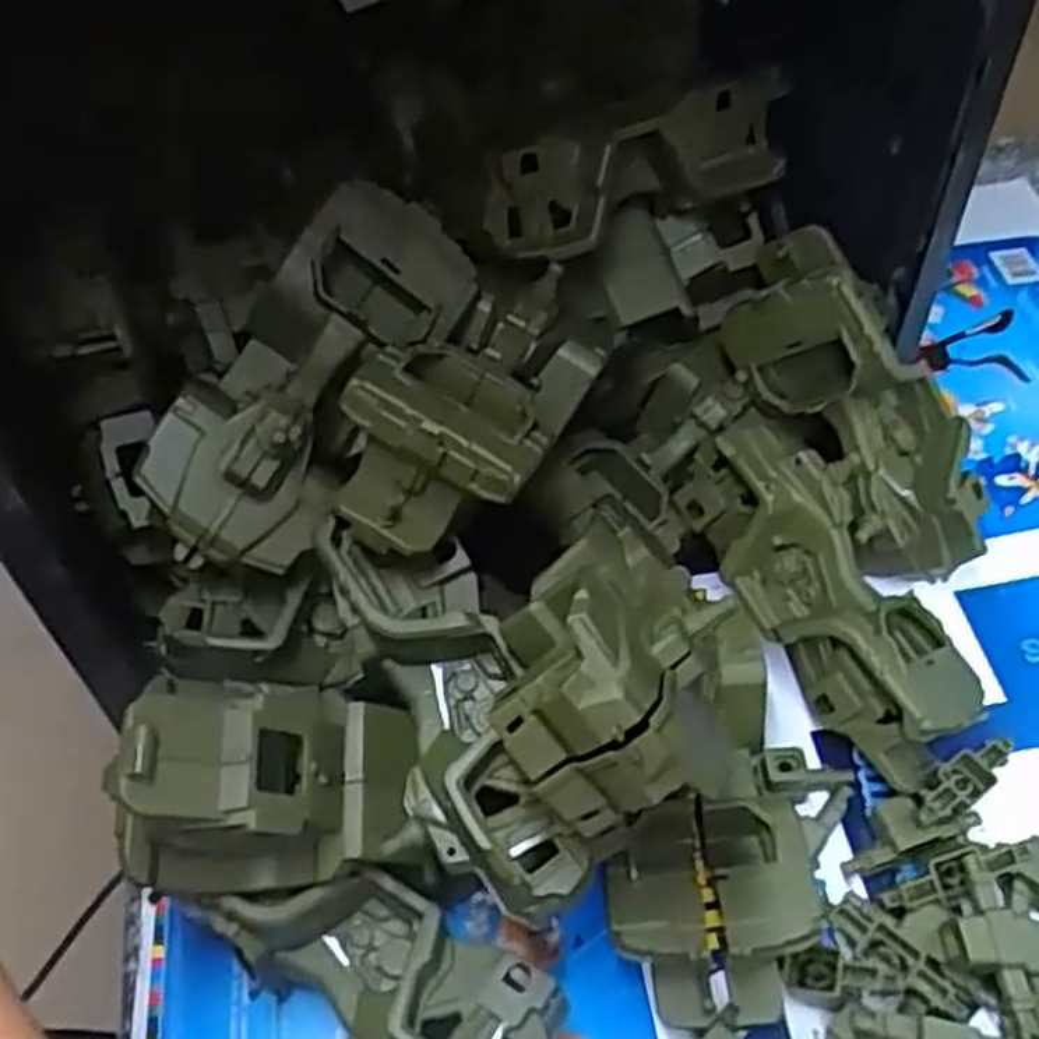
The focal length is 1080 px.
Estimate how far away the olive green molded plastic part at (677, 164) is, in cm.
50.4
